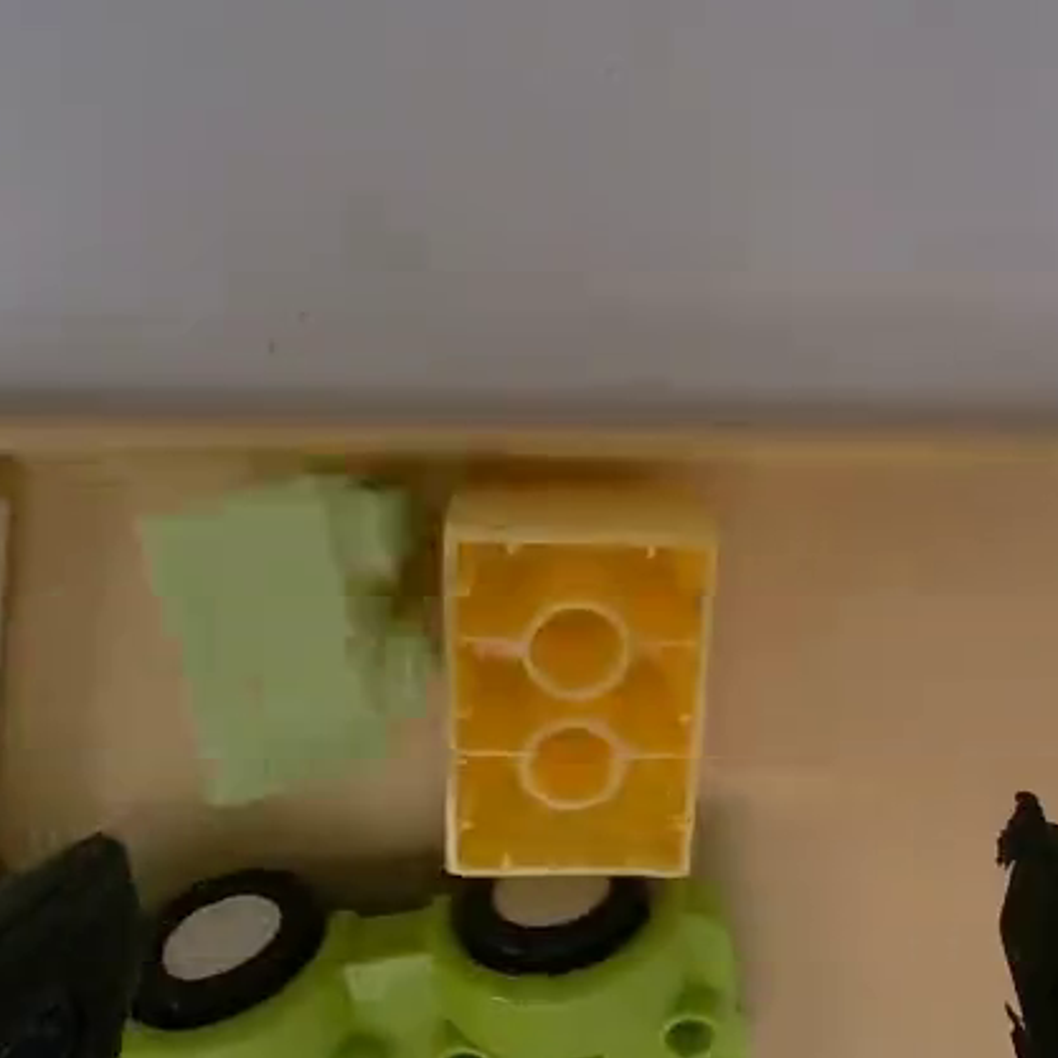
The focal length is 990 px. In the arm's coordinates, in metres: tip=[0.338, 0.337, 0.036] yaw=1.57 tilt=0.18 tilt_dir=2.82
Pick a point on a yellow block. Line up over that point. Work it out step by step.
Yellow block: pixel (574, 681)
Going straight down, the gripper lands at: (559, 723)
Error right in the image ≈ 0.002 m
Error up in the image ≈ 0.006 m
Image right, in the arm's axes = (cos(yaw), sin(yaw)) = (cos(1.57), sin(1.57)) = (0.001, 1.000)
Image up, in the arm's axes = (-sin(yaw), cos(yaw)) = (-1.000, 0.001)
Move = error right · image right + error up · image up = 0.002 · (0.001, 1.000) + 0.006 · (-1.000, 0.001) = (-0.006, 0.002) m
Target = tip + move = (0.338, 0.337) + (-0.006, 0.002) = (0.332, 0.339) m
Length of the move = √((-0.006)² + 0.002²) = 0.006 m
Already lined up (within 0.02 m)? 0.006 < 0.02, so yes
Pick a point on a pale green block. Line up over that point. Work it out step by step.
Pale green block: pixel (272, 630)
Going straight down, the gripper lands at: (559, 723)
Error right in the image ≈ -0.037 m
Error up in the image ≈ 0.011 m
Image right, in the arm's axes = (cos(yaw), sin(yaw)) = (cos(1.57), sin(1.57)) = (0.001, 1.000)
Image up, in the arm's axes = (-sin(yaw), cos(yaw)) = (-1.000, 0.001)
Move = error right · image right + error up · image up = -0.037 · (0.001, 1.000) + 0.011 · (-1.000, 0.001) = (-0.011, -0.037) m
Target = tip + move = (0.338, 0.337) + (-0.011, -0.037) = (0.327, 0.300) m
Length of the move = √((-0.011)² + (-0.037)²) = 0.039 m
Already lined up (within 0.02 m)? 0.039 ≥ 0.02, so no
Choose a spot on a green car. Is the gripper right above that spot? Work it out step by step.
Green car: pixel (475, 1033)
Going straight down, the gripper lands at: (559, 723)
Error right in the image ≈ -0.013 m
Error up in the image ≈ -0.047 m
Image right, in the arm's axes = (cos(yaw), sin(yaw)) = (cos(1.57), sin(1.57)) = (0.001, 1.000)
Image up, in the arm's axes = (-sin(yaw), cos(yaw)) = (-1.000, 0.001)
Move = error right · image right + error up · image up = -0.013 · (0.001, 1.000) + (-0.047) · (-1.000, 0.001) = (0.047, -0.013) m
Target = tip + move = (0.338, 0.337) + (0.047, -0.013) = (0.385, 0.324) m
Length of the move = √(0.047² + (-0.013)²) = 0.049 m
Lined up (within 0.02 m)? 0.049 ≥ 0.02, so no
